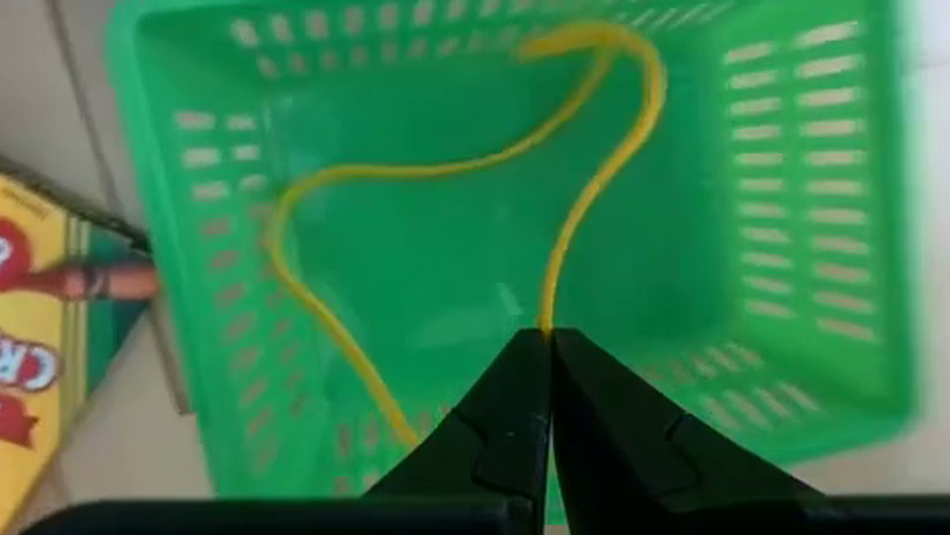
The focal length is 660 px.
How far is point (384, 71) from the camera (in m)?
0.167
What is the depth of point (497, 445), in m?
0.068
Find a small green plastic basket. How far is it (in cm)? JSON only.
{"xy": [523, 217], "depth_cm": 18.3}
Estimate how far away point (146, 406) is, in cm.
17.5
